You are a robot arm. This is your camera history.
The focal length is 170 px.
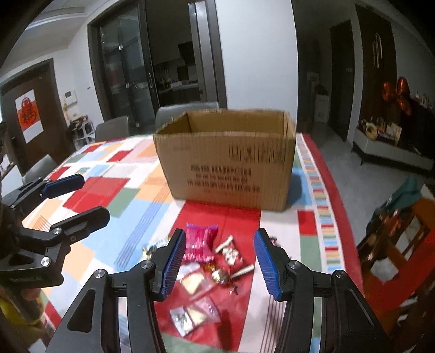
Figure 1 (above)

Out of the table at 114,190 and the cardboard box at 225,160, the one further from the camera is the table.
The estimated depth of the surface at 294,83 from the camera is one hundred three centimetres.
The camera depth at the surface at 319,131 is two hundred forty-four centimetres.
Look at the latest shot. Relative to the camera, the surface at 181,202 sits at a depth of thirty-five centimetres.
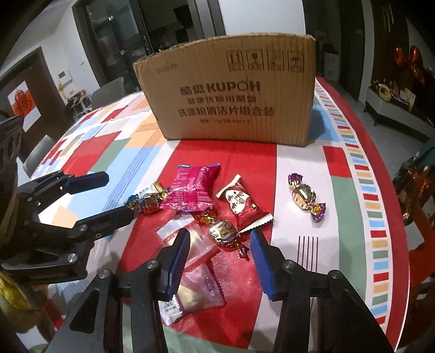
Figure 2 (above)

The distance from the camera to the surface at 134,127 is thirty-six centimetres.
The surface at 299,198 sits fifteen centimetres from the camera.
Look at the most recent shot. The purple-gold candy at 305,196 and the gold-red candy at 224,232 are nine centimetres apart.
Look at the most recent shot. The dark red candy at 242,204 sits sixteen centimetres from the camera.
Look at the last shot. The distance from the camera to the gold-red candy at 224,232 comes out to fifteen centimetres.
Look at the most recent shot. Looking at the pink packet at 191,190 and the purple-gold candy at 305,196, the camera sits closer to the purple-gold candy.
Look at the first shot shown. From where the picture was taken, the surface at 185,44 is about two hundred fifty-five centimetres away.
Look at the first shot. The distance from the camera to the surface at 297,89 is one hundred five centimetres.
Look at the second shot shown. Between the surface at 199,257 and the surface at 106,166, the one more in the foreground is the surface at 199,257.
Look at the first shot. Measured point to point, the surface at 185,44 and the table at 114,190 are three hundred seventy-two centimetres apart.
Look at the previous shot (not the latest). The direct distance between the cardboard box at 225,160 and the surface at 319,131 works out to two hundred ninety-five centimetres.
